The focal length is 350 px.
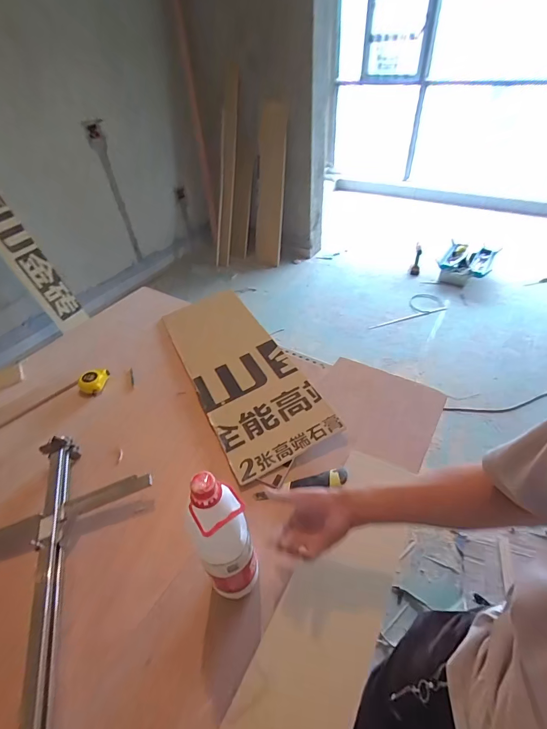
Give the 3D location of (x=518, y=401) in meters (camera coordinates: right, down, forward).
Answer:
(1.220, 0.182, 1.764)

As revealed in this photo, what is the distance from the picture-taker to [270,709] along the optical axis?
501 millimetres

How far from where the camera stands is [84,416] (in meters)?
0.957

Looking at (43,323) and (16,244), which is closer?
(16,244)

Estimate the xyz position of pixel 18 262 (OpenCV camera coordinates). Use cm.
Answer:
(-129.8, -51.9, 180.7)

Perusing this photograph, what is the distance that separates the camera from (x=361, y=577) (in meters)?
1.270

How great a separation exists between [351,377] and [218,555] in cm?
62.0

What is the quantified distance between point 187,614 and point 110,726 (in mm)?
159

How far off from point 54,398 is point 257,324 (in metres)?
0.607

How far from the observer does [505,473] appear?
412 millimetres

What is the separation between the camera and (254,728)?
487 millimetres

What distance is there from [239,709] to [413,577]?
967 mm

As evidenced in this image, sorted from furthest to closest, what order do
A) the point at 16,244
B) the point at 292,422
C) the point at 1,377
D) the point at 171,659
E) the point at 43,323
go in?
the point at 43,323 → the point at 16,244 → the point at 1,377 → the point at 292,422 → the point at 171,659

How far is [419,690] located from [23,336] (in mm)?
2324

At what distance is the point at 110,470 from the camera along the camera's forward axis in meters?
0.884

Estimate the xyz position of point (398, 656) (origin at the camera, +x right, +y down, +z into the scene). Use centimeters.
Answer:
(20.6, 48.1, 58.5)

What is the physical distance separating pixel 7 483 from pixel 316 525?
685 mm

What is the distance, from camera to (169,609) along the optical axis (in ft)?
2.018

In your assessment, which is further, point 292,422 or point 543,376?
point 543,376

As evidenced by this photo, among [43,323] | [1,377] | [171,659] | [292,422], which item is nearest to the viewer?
[171,659]

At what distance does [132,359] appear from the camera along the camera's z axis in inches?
42.32

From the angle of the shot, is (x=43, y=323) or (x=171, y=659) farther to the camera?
(x=43, y=323)

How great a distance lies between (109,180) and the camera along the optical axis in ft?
7.226
